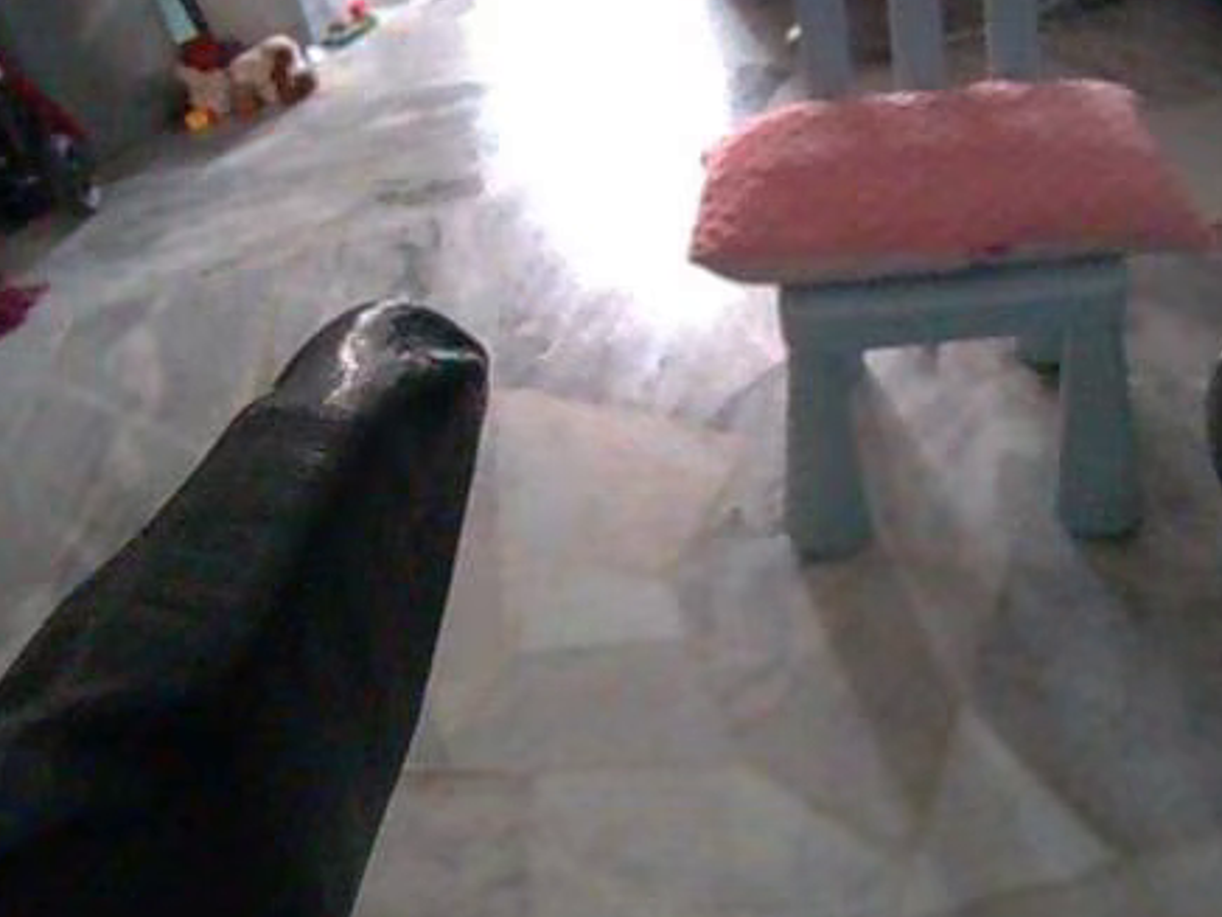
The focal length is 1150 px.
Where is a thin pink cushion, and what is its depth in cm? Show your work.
Pixel: (996, 172)
Edge pixels: (702, 201), (1162, 158)
Span in pixels = √((1162 − 702)² + (201 − 158)²) = 462 px
Actual span ≈ 38.3 cm
Depth = focal length × actual span / span in pixels = 1150 × 38.3 / 462 = 95.3 cm
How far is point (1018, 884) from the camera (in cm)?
84.3
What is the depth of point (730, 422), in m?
1.278
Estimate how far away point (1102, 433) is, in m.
1.012
